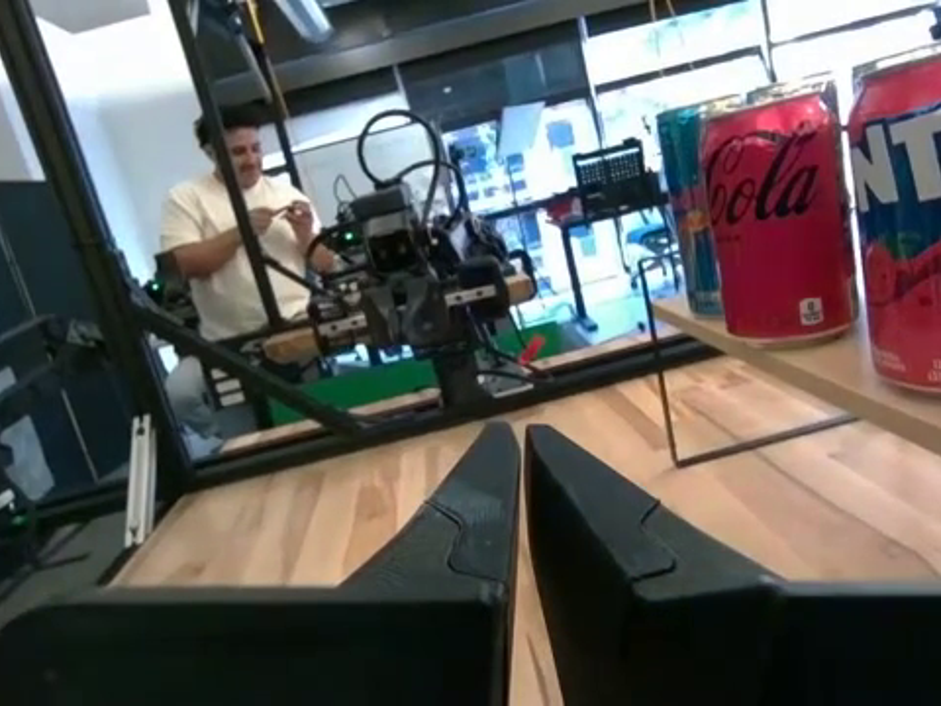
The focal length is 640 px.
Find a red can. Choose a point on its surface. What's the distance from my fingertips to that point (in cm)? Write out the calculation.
Where the fingertips would meet: at (535, 460), depth ~ 10.9 cm
Red can: at (773, 140), depth ~ 30.0 cm
Forward = object depth - fingertip depth = 30.0 - 10.9 = 19.1 cm
Right of the fingertips ~ 13.1 cm
Down from the fingertips ~ -11.8 cm
Total distance = sqrt(forward**2 + right**2 + down**2) = sqrt(19.1**2 + 13.1**2 + (-11.8)**2) = 26.0 cm
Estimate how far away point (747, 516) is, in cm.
44.8
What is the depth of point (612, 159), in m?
4.478
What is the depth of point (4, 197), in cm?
322.6
